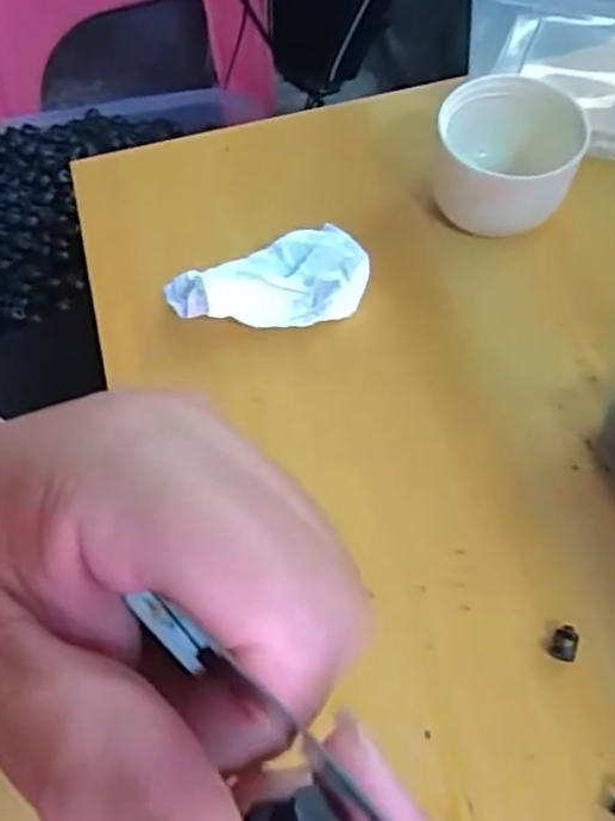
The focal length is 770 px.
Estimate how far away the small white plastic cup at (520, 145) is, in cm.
37.1
